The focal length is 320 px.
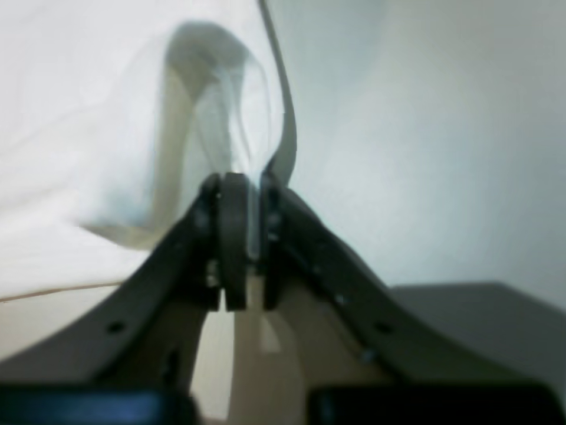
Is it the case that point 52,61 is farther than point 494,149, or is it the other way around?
point 52,61

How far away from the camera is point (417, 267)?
0.122 m

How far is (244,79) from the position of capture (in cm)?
12.7

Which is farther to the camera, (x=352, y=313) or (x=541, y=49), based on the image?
(x=541, y=49)

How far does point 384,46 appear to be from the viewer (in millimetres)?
134

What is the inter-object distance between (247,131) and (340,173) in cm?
4.2

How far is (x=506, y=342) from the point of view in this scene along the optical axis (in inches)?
4.33

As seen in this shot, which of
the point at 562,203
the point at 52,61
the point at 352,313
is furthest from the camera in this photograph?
the point at 52,61

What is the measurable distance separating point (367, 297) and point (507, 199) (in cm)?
8.2

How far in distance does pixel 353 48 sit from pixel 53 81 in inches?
6.52

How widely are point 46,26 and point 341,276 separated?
23.3 centimetres

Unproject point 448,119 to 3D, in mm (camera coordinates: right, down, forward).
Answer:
(62, -35, 124)

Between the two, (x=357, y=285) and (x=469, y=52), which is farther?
(x=469, y=52)

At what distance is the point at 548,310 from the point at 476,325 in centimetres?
2.2

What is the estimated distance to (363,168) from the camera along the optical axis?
0.433 feet

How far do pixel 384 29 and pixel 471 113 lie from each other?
49mm

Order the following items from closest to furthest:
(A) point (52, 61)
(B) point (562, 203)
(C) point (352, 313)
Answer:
(C) point (352, 313) < (B) point (562, 203) < (A) point (52, 61)

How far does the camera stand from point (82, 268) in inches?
5.68

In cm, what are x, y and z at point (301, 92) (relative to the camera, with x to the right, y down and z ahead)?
(0.8, -5.3, 14.3)

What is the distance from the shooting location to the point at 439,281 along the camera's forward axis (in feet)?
0.390

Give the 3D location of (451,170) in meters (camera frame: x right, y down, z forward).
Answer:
(0.062, -0.015, 0.122)

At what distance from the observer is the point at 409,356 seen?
2.05 inches

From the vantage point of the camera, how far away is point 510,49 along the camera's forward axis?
0.394 ft
